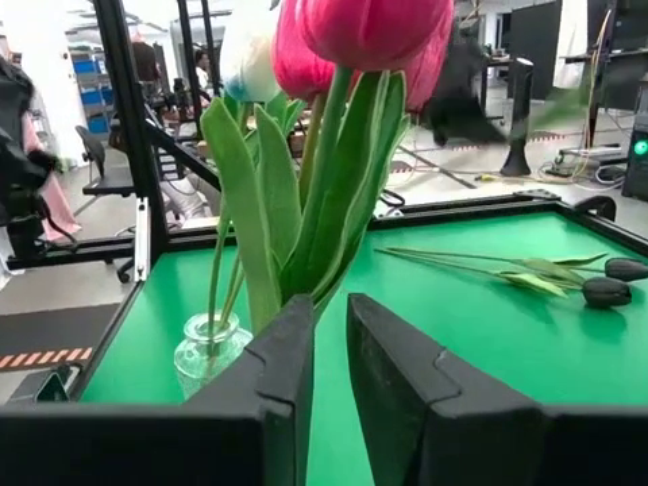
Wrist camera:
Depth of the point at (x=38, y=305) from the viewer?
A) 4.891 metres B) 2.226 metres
B

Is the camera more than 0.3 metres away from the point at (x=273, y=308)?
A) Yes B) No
B

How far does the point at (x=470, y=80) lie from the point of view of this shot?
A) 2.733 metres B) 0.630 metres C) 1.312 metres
B

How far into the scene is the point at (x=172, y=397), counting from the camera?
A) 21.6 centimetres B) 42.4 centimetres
B

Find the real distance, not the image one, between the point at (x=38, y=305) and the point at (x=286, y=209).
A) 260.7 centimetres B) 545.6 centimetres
A

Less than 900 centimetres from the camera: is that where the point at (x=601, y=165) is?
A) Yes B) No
A

